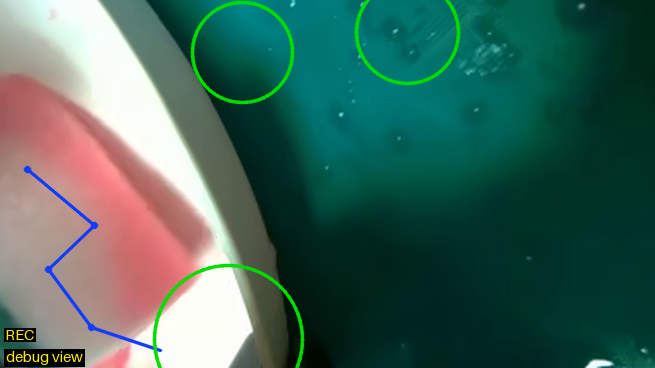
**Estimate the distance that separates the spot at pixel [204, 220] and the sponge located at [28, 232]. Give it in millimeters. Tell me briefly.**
roughly 28 mm

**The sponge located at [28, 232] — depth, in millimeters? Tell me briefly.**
About 85 mm from the camera.

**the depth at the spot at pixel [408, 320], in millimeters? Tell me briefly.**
The camera is 90 mm from the spot at pixel [408, 320].

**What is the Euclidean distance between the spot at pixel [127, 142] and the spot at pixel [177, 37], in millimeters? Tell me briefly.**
Looks like 22 mm.

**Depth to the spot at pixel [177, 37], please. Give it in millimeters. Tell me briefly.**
Somewhere near 87 mm.

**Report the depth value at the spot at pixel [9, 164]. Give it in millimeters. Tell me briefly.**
I'd say 86 mm.

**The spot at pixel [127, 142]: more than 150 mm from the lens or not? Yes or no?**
no

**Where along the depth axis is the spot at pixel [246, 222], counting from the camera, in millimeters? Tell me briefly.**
It's roughly 90 mm from the lens.

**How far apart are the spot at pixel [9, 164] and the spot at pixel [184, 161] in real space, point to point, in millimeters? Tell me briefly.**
My estimate is 28 mm.

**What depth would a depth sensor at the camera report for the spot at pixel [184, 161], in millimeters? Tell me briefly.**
92 mm.

